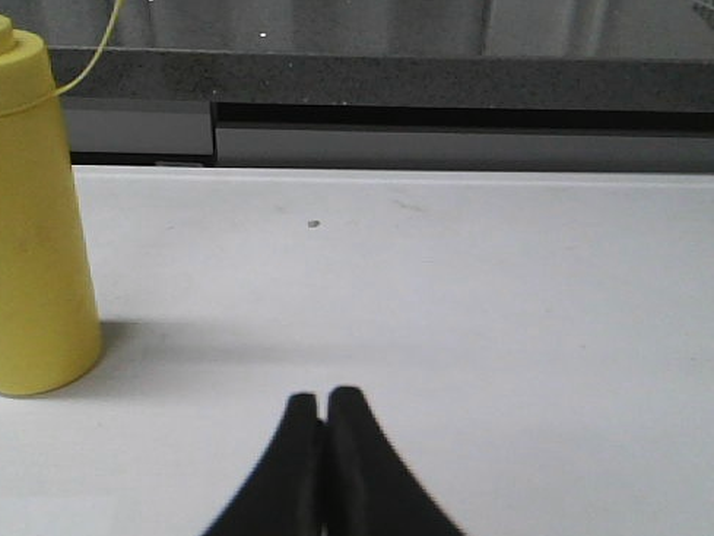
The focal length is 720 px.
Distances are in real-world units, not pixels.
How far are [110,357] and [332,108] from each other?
0.956 ft

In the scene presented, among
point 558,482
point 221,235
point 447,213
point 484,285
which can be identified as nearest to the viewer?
point 558,482

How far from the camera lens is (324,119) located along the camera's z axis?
0.58 meters

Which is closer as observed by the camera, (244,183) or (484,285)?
(484,285)

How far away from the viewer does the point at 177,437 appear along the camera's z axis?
328 millimetres

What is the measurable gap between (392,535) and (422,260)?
15.54 inches

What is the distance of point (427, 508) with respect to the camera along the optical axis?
0.264ft

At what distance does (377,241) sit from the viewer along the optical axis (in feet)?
1.59

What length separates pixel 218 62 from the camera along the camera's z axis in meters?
0.53

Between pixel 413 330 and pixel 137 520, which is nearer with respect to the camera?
pixel 137 520

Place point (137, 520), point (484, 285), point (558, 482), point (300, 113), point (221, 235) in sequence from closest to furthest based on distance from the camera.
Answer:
point (137, 520)
point (558, 482)
point (484, 285)
point (221, 235)
point (300, 113)

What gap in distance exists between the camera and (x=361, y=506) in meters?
0.08

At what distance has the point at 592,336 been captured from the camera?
1.330 feet

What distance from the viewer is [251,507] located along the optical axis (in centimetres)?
8.0

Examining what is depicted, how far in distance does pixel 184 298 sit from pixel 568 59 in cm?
32.9

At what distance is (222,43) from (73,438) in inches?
13.26

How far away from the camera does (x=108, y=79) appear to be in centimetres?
53.6

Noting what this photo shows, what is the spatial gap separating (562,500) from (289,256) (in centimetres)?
22.9

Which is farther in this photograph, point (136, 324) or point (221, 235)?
point (221, 235)

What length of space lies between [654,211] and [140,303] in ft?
1.21

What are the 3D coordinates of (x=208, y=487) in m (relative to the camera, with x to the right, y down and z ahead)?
(-0.063, 0.092, 0.305)

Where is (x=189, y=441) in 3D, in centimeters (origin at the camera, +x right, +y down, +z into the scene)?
(-7.6, 7.9, 32.6)

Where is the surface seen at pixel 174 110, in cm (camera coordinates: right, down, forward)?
(-14.5, -12.5, 56.4)
